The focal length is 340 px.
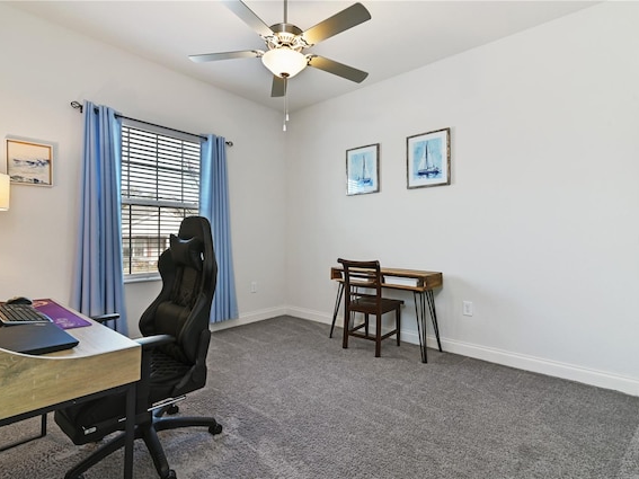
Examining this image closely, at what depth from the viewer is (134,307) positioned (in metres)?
3.34

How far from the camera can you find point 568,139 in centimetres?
266

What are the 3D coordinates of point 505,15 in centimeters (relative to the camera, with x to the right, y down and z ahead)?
(144, -173, 266)

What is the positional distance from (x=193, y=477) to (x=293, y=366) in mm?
1379

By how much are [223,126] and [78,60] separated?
1.48 m

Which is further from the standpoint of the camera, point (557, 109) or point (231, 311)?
point (231, 311)

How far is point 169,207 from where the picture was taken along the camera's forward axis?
3.63 metres

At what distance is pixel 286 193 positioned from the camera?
4800mm

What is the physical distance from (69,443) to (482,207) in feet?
11.0

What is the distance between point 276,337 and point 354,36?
2982mm

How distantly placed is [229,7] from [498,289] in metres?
2.89

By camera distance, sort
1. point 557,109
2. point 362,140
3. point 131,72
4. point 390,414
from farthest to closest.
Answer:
1. point 362,140
2. point 131,72
3. point 557,109
4. point 390,414

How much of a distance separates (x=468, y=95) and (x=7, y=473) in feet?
13.2

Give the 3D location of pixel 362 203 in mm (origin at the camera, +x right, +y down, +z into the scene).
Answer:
(496, -416, 3981)

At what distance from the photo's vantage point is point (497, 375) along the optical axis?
2.71 meters

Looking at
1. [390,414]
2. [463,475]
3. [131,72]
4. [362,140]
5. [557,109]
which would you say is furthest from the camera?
[362,140]

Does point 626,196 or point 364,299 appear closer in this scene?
point 626,196

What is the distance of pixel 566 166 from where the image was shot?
2.66m

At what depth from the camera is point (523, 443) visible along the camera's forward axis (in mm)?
1821

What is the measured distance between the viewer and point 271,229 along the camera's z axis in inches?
182

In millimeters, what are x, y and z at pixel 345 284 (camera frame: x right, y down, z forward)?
(247, 430, 3278)

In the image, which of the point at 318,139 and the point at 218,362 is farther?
the point at 318,139

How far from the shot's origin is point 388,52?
3.19m
